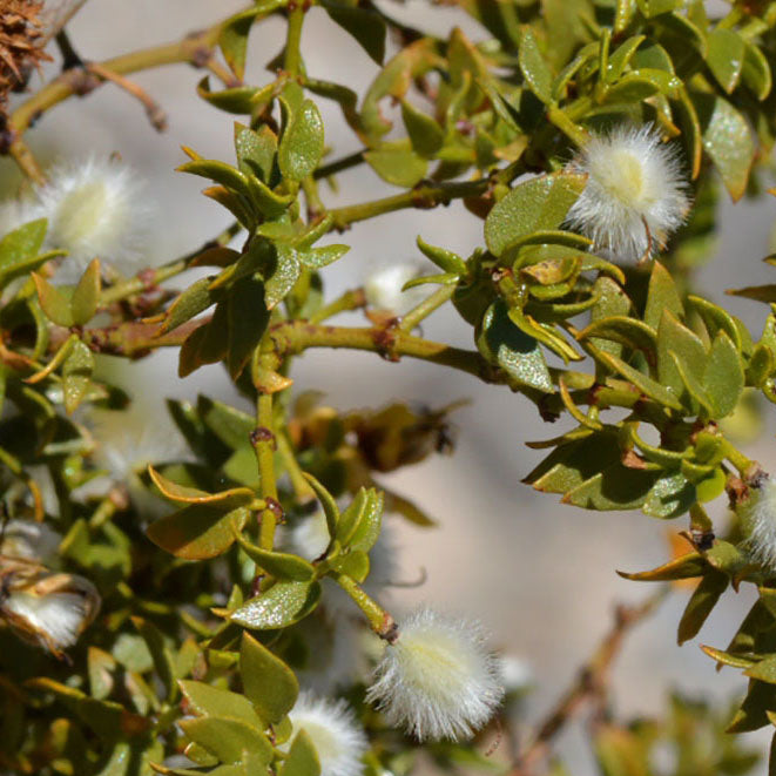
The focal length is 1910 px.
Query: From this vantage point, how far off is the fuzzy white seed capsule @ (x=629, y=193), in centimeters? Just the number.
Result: 16
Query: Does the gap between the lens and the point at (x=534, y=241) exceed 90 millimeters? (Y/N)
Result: Y.
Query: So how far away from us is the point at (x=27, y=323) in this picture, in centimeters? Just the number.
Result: 17
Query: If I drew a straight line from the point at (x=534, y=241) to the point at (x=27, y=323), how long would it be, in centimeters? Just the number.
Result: 5
